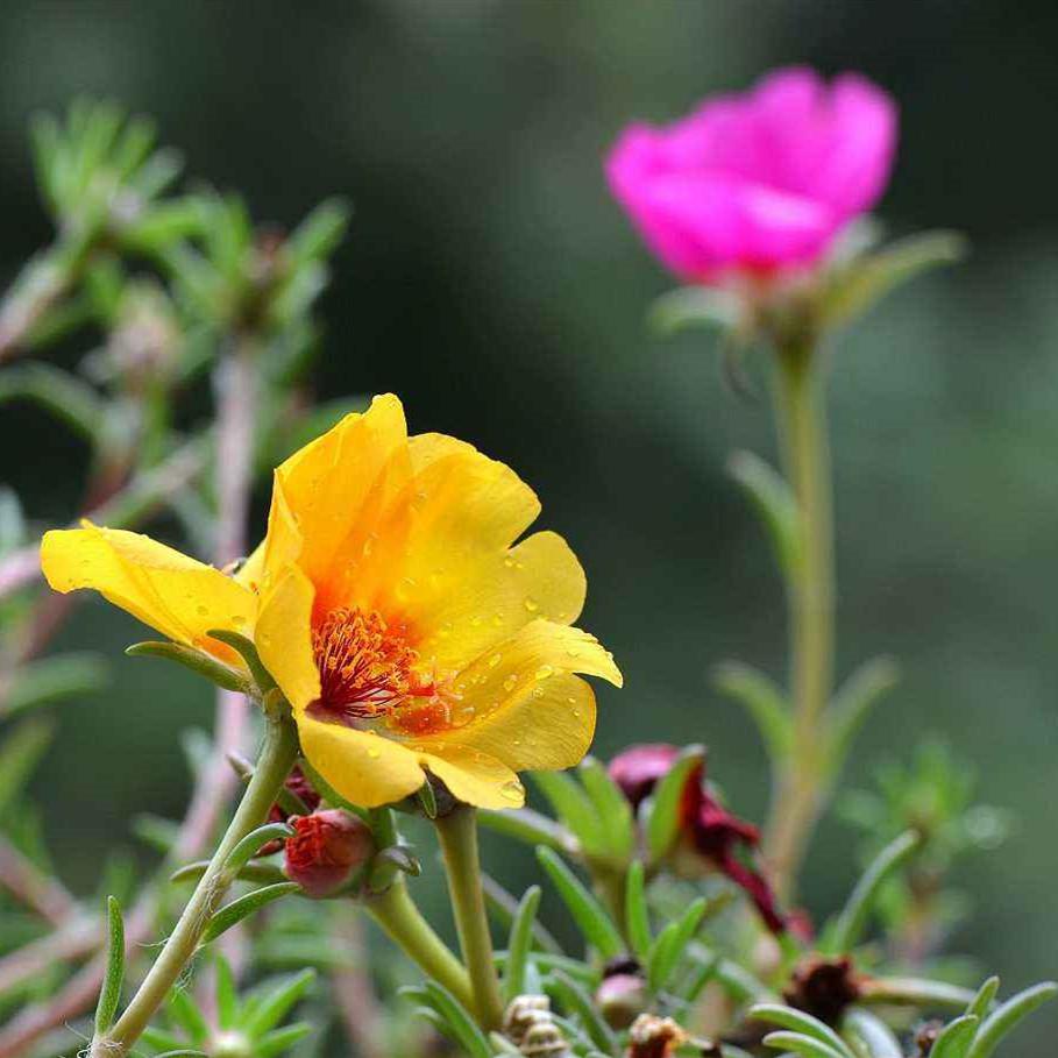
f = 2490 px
Of the flower stem seen at (807, 608) and the brown seed capsule seen at (824, 987), the lower depth value goes to the brown seed capsule.
Along the camera's viewing axis, the yellow flower seen at (385, 615) is 0.17 m out.
A string stretched from the yellow flower seen at (385, 615) to the flower stem seen at (807, 608) would measure 0.12 m.
From the viewpoint of this photo, the yellow petal seen at (150, 584) is 0.16 m away.
Of the dried seed pod seen at (534, 1028) and the pink flower seen at (758, 175), the camera is farther from the pink flower.
Along the camera's viewing axis, the spot at pixel (667, 822) is 0.19 m out.
A straight line from the dried seed pod seen at (534, 1028) to the spot at pixel (835, 288) would be 0.15 m long.
